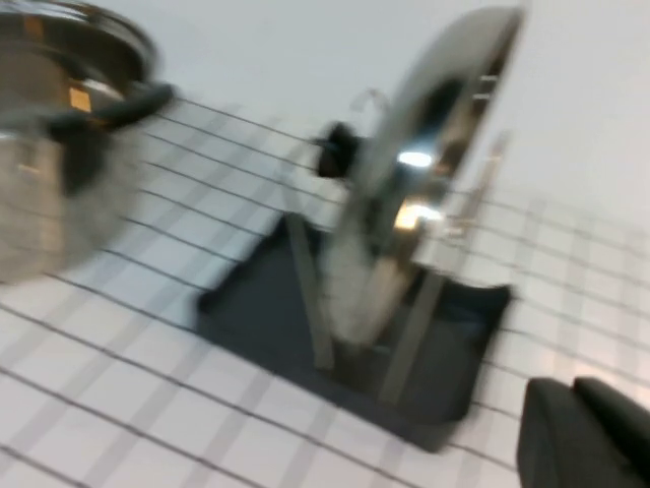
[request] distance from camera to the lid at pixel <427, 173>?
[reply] 10.6 inches
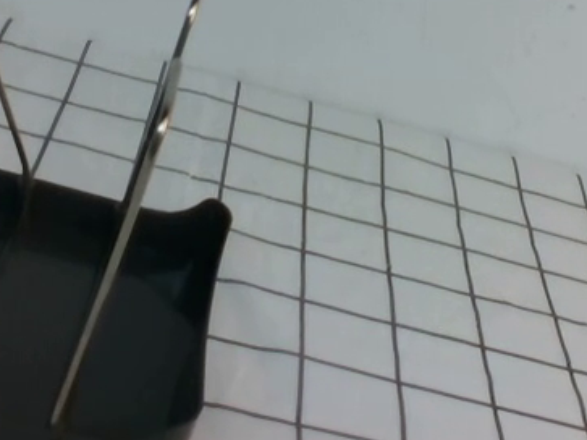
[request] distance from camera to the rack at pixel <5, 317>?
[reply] 16.8 inches
